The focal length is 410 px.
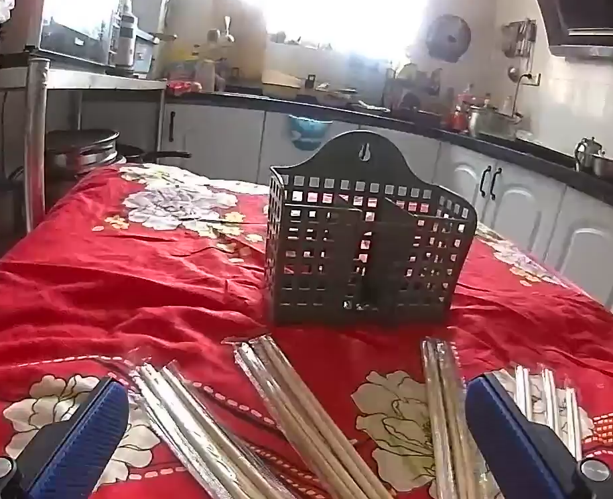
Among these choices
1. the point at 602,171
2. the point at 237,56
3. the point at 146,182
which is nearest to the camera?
the point at 146,182

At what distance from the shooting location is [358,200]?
390 millimetres

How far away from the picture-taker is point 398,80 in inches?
84.00

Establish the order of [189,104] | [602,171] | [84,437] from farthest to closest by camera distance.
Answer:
[189,104], [602,171], [84,437]

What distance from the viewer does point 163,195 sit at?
58.7 cm

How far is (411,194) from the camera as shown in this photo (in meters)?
0.400

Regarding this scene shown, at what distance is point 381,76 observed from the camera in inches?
85.50

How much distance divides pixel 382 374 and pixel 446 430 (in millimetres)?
68

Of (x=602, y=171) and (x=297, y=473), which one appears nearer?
(x=297, y=473)

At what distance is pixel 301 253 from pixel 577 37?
75.83 inches

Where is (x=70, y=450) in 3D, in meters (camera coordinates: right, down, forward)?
(-0.051, 0.043, 0.071)

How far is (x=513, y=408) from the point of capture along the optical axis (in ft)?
0.284

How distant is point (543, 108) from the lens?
5.858 ft

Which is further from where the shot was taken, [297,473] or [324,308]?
[324,308]

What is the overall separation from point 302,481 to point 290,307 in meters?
0.163

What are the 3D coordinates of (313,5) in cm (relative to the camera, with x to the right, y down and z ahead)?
(5.0, -138.5, 205.0)

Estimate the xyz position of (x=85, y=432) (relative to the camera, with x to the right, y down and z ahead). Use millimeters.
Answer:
(-51, 42, 79)

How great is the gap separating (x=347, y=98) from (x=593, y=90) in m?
1.231

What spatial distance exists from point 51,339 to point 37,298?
62mm

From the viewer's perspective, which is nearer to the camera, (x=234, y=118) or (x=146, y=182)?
(x=146, y=182)

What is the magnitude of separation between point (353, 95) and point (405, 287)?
2.017m

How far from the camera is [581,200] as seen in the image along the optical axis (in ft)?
3.334

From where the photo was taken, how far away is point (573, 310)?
1.348 ft
